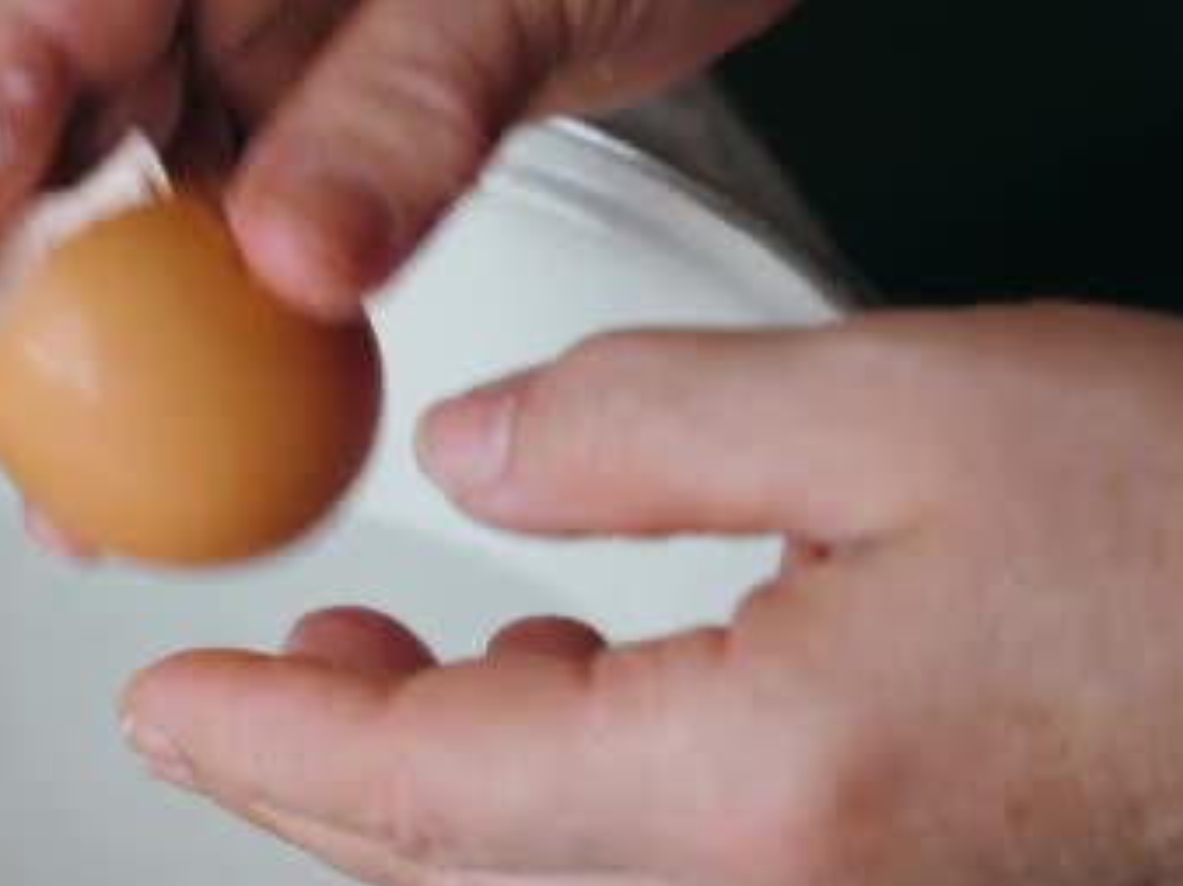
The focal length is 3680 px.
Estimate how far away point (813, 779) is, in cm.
34.6
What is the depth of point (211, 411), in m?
0.402
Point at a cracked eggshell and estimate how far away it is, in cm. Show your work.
Position in the image: (162, 379)
Edges: (1, 253), (330, 509)
Apparent span = sqrt((330 - 1)^2 + (509 - 253)^2) = 417 px
Real span ≈ 4.6 cm
Distance from the camera = focal length * real span / apparent span = 3680 * 4.6 / 417 = 40.6 cm
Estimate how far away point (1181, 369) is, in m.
0.348
